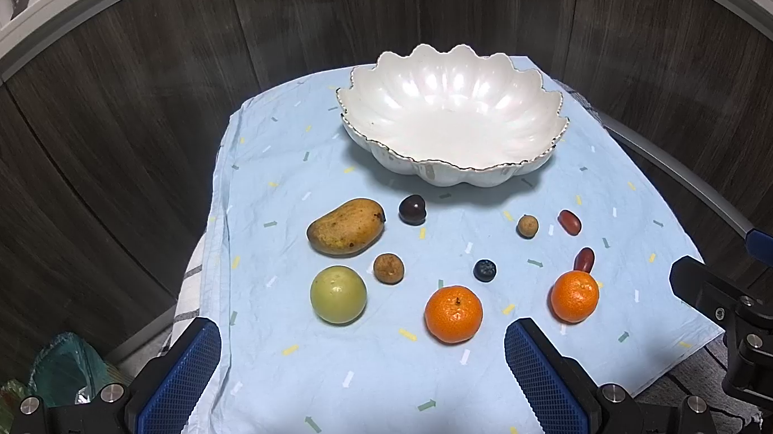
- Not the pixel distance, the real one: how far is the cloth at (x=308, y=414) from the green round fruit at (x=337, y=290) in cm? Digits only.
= 10.3
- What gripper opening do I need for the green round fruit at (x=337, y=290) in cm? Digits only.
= 4.5
